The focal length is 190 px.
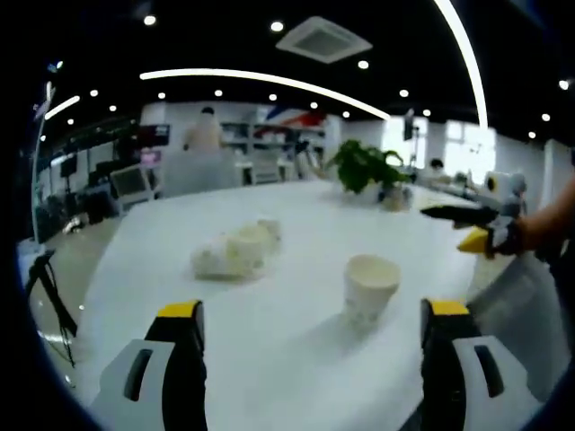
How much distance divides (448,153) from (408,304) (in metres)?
5.731

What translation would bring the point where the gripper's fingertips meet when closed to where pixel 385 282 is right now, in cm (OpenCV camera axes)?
(9.2, 2.0, 7.4)

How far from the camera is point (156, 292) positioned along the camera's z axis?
252mm

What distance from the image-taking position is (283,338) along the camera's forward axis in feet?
0.720

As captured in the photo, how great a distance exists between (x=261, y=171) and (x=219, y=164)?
6.349ft

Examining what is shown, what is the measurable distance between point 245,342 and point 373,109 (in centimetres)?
617.2

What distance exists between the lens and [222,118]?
426.0cm

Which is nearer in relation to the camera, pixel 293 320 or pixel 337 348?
pixel 337 348

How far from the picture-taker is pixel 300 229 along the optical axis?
573 mm

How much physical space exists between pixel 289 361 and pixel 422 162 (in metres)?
6.027

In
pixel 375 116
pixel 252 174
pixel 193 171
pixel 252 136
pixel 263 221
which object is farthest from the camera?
pixel 375 116

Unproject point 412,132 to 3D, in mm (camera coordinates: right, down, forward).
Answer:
(1170, -984, 1731)

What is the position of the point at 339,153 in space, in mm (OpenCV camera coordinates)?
(153, -323, 877)

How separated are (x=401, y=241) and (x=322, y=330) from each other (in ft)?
1.299

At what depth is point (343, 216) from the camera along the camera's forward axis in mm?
708

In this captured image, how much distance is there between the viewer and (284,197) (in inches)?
36.59

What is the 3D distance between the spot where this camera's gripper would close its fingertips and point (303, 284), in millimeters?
221

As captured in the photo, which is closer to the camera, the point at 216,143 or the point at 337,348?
the point at 337,348

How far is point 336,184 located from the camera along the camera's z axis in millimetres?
1112

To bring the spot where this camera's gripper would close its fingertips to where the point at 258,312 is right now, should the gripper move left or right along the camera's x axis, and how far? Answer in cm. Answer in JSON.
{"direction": "left", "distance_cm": 7.2}

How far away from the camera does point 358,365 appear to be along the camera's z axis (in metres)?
0.180

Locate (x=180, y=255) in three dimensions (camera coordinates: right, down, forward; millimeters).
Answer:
(-304, 82, 378)

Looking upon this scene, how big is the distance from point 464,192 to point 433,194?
1.591m

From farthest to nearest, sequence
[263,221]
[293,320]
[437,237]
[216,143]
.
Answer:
1. [216,143]
2. [437,237]
3. [263,221]
4. [293,320]

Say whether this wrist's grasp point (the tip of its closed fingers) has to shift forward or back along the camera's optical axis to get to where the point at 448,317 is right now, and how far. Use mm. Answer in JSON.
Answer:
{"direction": "back", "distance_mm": 60}

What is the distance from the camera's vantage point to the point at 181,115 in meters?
3.634

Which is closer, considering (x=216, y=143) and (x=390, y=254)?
(x=390, y=254)
